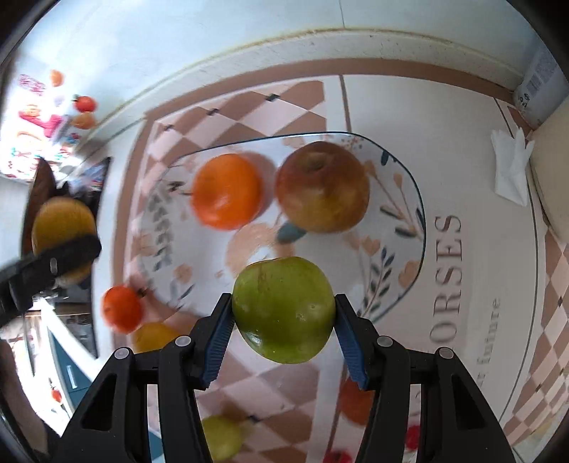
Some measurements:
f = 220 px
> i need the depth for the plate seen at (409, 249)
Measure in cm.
14.1
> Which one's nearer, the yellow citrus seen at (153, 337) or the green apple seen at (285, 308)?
green apple
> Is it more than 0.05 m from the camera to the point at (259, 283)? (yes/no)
yes
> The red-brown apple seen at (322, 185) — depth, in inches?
4.9
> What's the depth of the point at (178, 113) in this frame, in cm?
26.4
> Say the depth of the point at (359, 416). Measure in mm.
111
